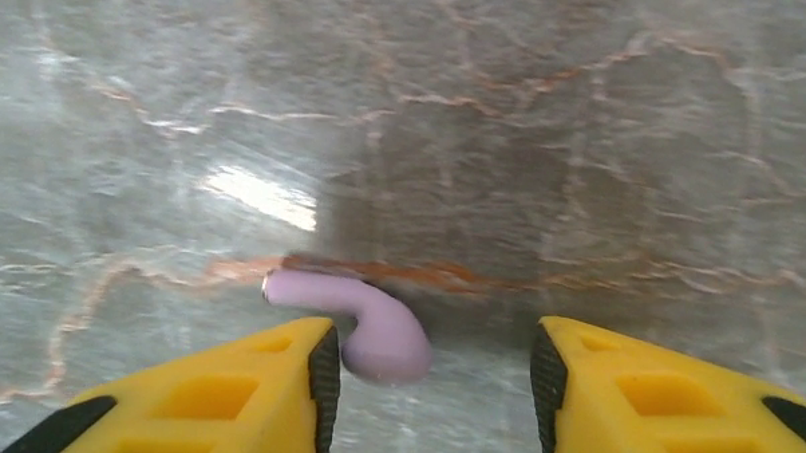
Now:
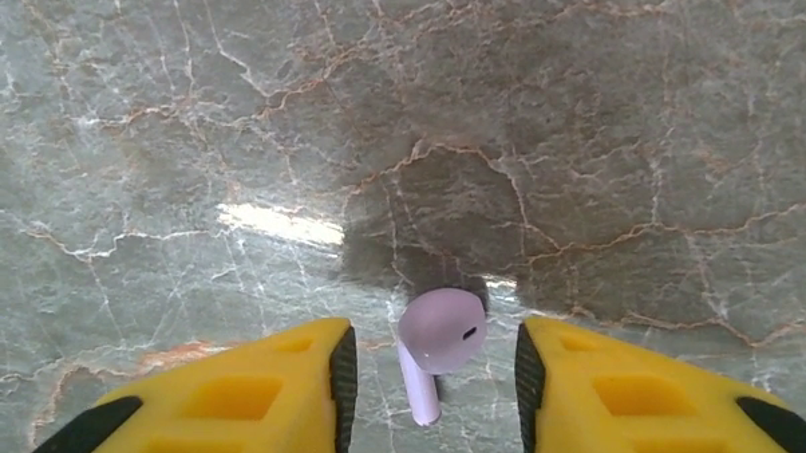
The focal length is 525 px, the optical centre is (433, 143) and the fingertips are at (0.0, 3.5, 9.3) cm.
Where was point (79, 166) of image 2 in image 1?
[187, 13]
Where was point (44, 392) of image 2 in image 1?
[82, 291]
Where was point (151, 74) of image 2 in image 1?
out of view
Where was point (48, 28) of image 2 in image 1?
out of view
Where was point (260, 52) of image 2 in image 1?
out of view
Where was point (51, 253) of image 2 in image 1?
[126, 121]
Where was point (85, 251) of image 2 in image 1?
[170, 123]
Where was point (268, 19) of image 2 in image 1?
out of view
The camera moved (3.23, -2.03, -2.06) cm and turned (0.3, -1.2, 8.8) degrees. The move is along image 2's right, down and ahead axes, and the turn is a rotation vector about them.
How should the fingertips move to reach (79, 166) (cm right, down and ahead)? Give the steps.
In image 1: (187, 13)
Lens distortion: small
Corrected for the turn = (187, 13) rotated by (-0.3, 1.2, -8.8) degrees = (184, 55)
Shift in y = 55 − 166 = -111 px
Pixels from centre = 55 − 143 = -88 px
Depth = (focal length × move down − pixels from centre × move ahead) / shift = (525 × (-2.03) − (-88) × (-2.06)) / (-111) = (-1065.75 − 181.28) / (-111) = -1247.03 / (-111) = 11.2 cm
Right of the camera = (x − centre x) × depth / focal length = (79 − 433) × 11.2 / 525 = -7.6 cm
Down from the camera = (y − centre y) × depth / focal length = (166 − 143) × 11.2 / 525 = 0.5 cm
Offset = (right, down, depth) − fingertips = (-7.6, 0.5, 11.2) − (0.0, 3.5, 9.3) = (-7.6, -3.0, 1.9) cm
Is that point where the fingertips would close? no
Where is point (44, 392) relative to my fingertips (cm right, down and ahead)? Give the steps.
In image 1: (82, 291)
Lens distortion: small
Corrected for the turn = (82, 291) rotated by (-0.3, 1.2, -8.8) degrees = (124, 343)
Shift in x = 124 − 44 = 80 px
Pixels from centre = 124 − 433 = -309 px
Depth = (focal length × move right − pixels from centre × move ahead) / shift = (525 × 3.23 − (-309) × (-2.06)) / 80 = (1695.75 − 636.54) / 80 = 1059.21 / 80 = 13.2 cm
Right of the camera = (x − centre x) × depth / focal length = (44 − 433) × 13.2 / 525 = -9.8 cm
Down from the camera = (y − centre y) × depth / focal length = (392 − 143) × 13.2 / 525 = 6.3 cm
Offset = (right, down, depth) − fingertips = (-9.8, 6.3, 13.2) − (0.0, 3.5, 9.3) = (-9.8, 2.8, 3.9) cm
Is that point where the fingertips would close? no
